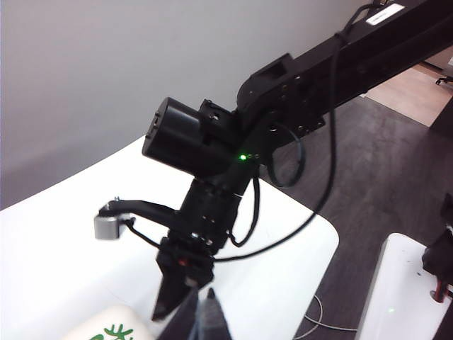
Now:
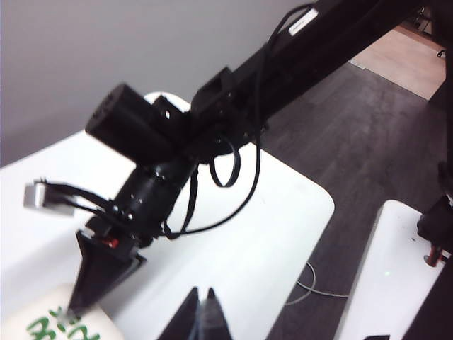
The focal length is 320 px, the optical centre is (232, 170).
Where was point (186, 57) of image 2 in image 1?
[190, 90]
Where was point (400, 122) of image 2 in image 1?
[402, 150]
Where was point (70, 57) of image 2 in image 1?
[79, 94]
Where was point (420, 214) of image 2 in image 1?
[424, 247]
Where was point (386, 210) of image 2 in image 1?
[391, 243]
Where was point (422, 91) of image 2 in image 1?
[422, 118]
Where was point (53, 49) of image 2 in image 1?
[63, 87]
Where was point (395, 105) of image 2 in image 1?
[396, 132]
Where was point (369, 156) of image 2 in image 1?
[372, 184]
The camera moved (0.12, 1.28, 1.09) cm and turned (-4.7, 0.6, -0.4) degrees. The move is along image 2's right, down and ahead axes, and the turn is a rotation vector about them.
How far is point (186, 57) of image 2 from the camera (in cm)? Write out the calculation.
Same point in image 1: (190, 90)
Lens distortion: small
Without the rotation = (190, 90) rotated by (4.7, -0.6, 0.4) degrees = (186, 61)
Disparity in y = 61 - 57 = 4 px, too small to triangulate
Depth ~ 123.8 cm
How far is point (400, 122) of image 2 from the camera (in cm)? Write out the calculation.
Same point in image 1: (402, 150)
Lens distortion: small
Without the rotation = (402, 150) rotated by (4.7, -0.6, 0.4) degrees = (399, 125)
Disparity in y = 125 - 122 = 3 px, too small to triangulate
Depth ~ 251.2 cm
